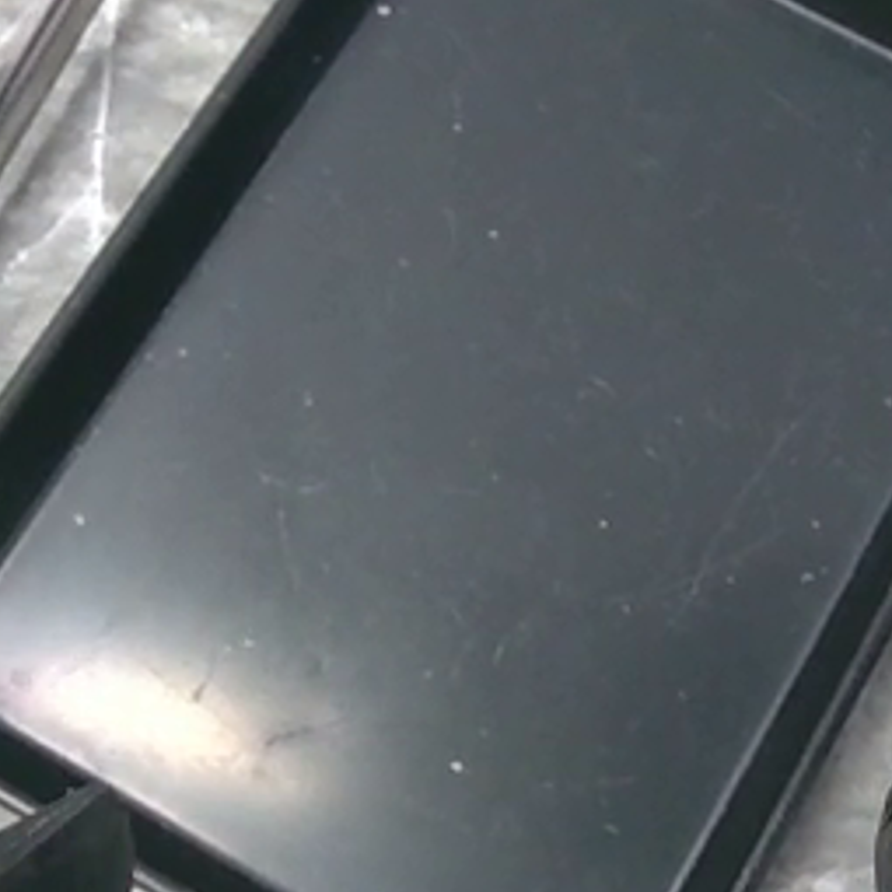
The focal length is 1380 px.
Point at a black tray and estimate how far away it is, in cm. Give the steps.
Position in the image: (449, 512)
Edges: (149, 196), (887, 630)
Span in pixels = sqrt((887 - 149)^2 + (630 - 196)^2) = 856 px
True span ≈ 23.8 cm
Distance = focal length * true span / span in pixels = 1380 * 23.8 / 856 = 38.4 cm
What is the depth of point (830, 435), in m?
0.40
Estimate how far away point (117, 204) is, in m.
0.41
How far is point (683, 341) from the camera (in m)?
0.41
